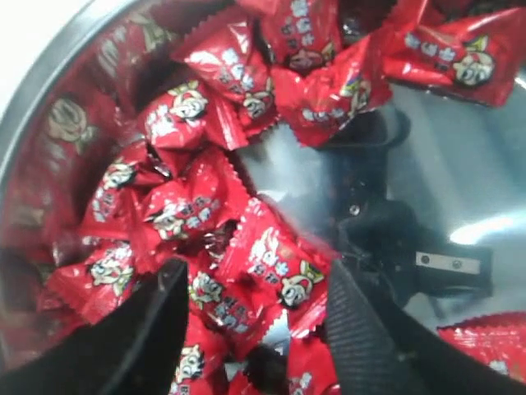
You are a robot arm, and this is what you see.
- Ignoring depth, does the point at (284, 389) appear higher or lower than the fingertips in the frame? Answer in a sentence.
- In the frame, the point at (284, 389) appears lower than the fingertips.
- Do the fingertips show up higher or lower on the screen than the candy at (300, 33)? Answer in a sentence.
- In the photo, the fingertips appear lower than the candy at (300, 33).
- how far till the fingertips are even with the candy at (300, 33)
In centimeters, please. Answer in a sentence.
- In the pointing direction, the distance still to close between the jaws and the candy at (300, 33) is 1.9 cm.
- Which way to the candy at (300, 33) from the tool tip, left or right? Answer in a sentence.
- In the photo, the candy at (300, 33) is found to the right of the gripper.
